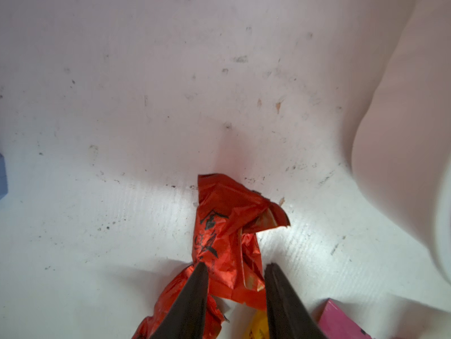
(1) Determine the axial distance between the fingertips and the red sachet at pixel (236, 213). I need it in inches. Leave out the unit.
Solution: 1.0
